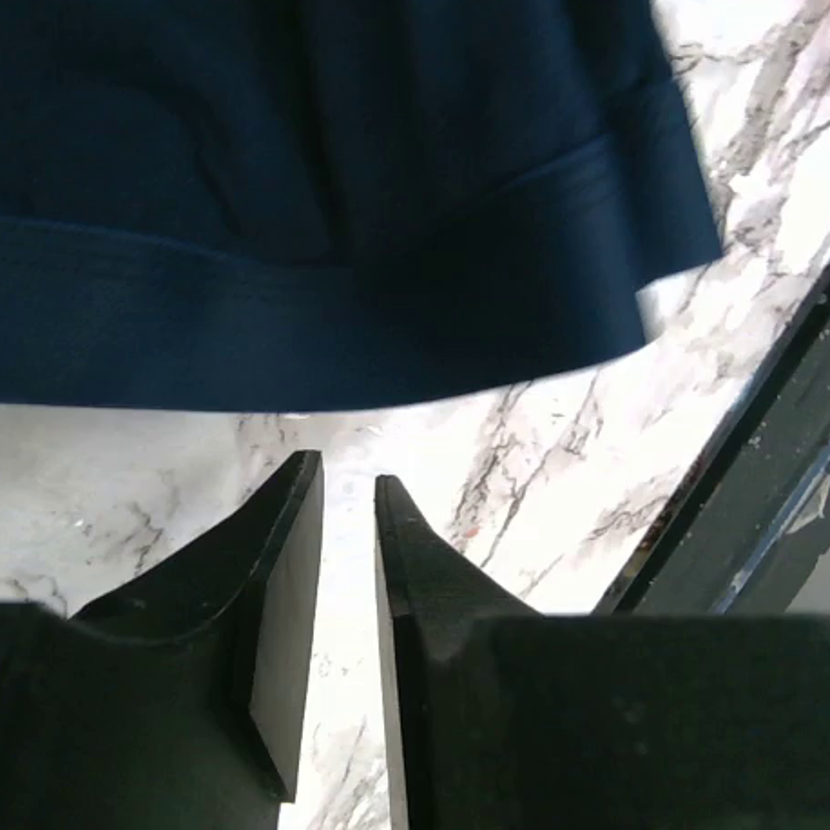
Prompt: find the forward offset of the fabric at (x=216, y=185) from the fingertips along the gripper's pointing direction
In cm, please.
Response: 3.8

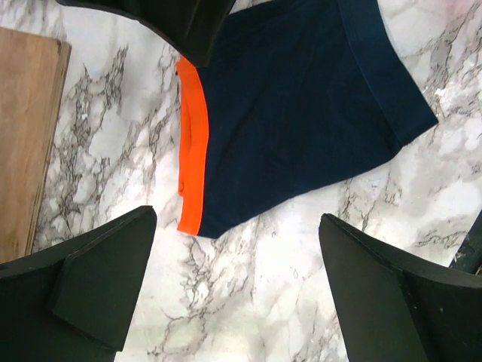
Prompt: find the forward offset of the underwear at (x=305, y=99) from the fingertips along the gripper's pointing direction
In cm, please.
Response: 15.0

